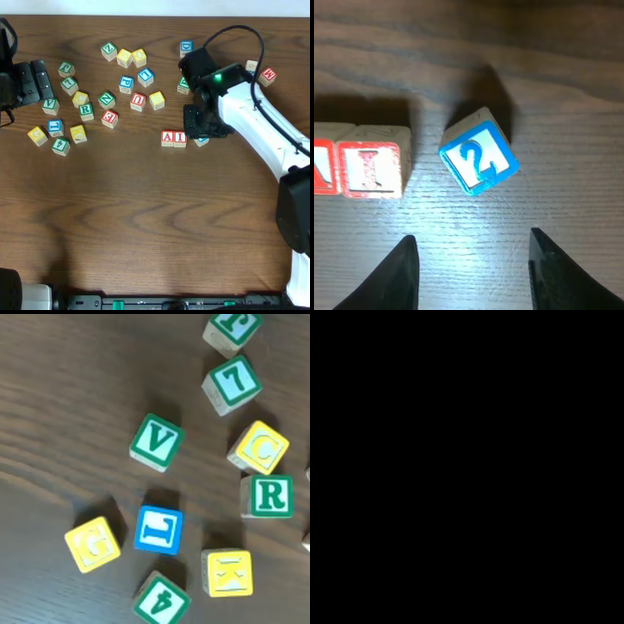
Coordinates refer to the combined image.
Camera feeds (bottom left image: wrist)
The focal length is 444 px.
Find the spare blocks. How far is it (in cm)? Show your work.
Pixel: (268, 496)
Edges: (267, 475), (267, 518)
Apparent span = 518 - 475 = 43 px
Physical span ≈ 3.1 cm
Distance = focal length × physical span / apparent span = 444 × 3.1 / 43 = 32.0 cm
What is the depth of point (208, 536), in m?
0.338
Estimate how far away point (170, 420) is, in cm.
34.7
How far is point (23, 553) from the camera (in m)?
0.332
